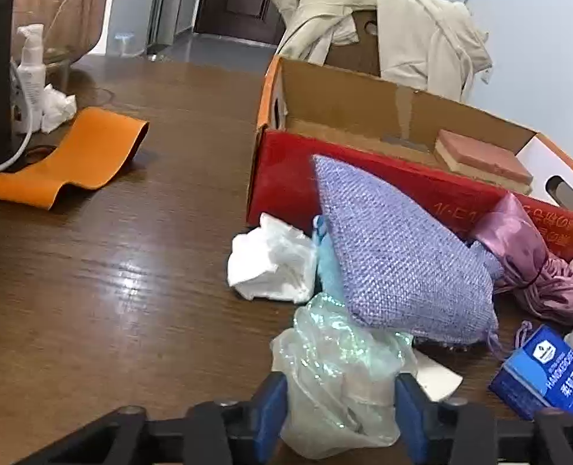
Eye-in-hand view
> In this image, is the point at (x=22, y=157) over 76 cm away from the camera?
No
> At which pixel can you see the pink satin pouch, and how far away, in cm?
(x=532, y=260), 24 cm
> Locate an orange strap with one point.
(x=69, y=159)
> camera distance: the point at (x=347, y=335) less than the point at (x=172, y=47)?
Yes
